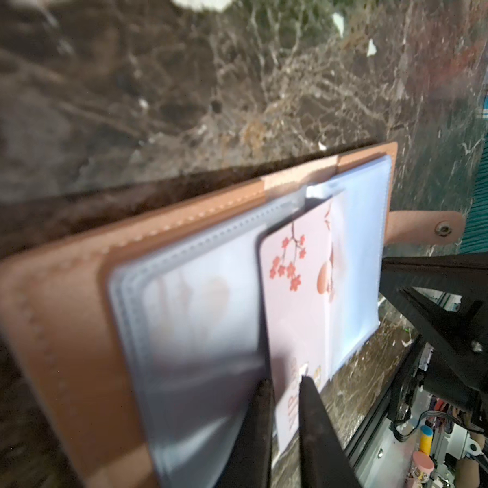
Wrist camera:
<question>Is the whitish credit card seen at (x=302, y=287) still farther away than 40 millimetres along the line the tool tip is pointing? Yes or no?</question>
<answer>No.</answer>
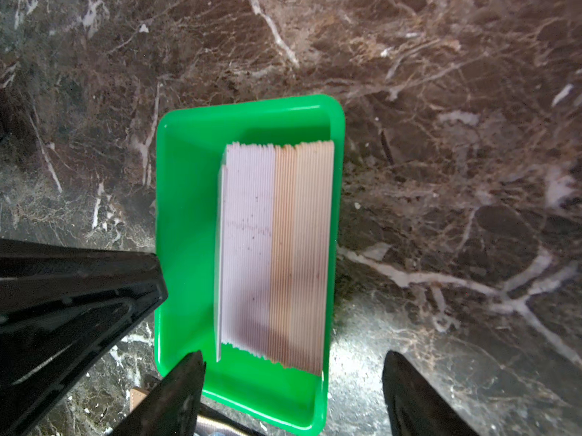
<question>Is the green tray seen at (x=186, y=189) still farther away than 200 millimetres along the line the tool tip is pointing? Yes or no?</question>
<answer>No.</answer>
